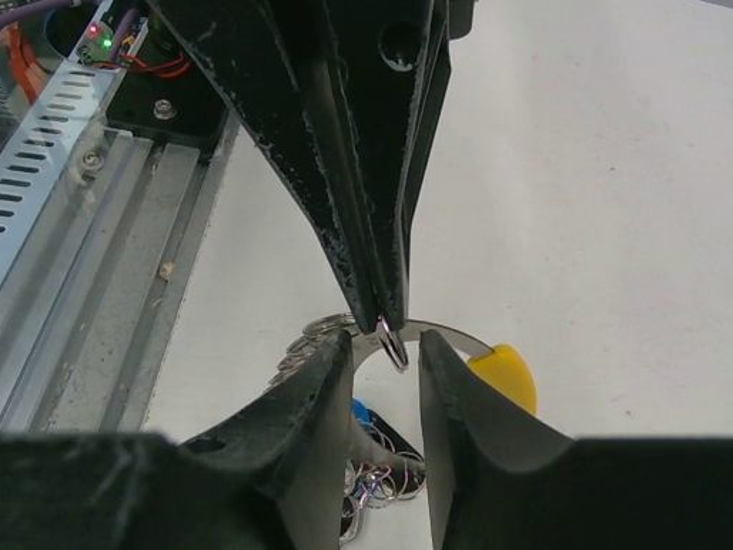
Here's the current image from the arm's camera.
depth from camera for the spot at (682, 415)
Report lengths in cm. 30.9
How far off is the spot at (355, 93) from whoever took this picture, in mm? 104
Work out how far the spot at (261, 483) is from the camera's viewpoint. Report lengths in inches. 1.7
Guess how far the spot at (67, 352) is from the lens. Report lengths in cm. 28.1
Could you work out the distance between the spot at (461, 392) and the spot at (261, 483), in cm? 6.0
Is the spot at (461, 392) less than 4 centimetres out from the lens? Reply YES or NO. NO
